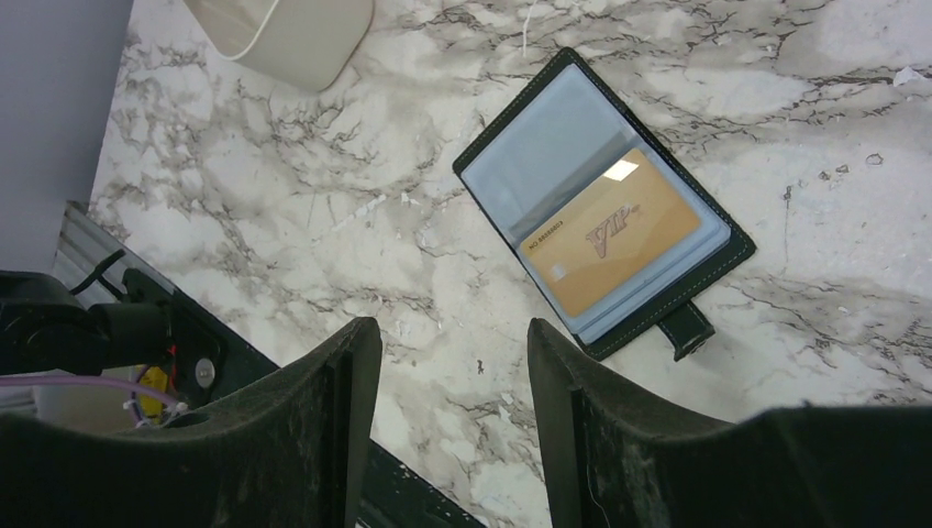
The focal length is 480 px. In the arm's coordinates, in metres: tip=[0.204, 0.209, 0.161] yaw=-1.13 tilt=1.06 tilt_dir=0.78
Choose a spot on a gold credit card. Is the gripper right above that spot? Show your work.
Gold credit card: at (629, 217)
Where the gripper would land: (584, 319)
Error right in the picture ≈ 0.027 m
Error up in the picture ≈ 0.055 m
Picture right, in the arm's axes = (cos(yaw), sin(yaw)) = (cos(-1.13), sin(-1.13)) = (0.427, -0.904)
Picture up, in the arm's axes = (-sin(yaw), cos(yaw)) = (0.904, 0.427)
Move = error right × picture right + error up × picture up = 0.027 × (0.427, -0.904) + 0.055 × (0.904, 0.427) = (0.061, -0.001) m
Target = tip + move = (0.204, 0.209) + (0.061, -0.001) = (0.265, 0.208) m
Distance to move = √(0.061² + (-0.001)²) = 0.061 m
Lined up (within 0.02 m)? 0.061 ≥ 0.02, so no
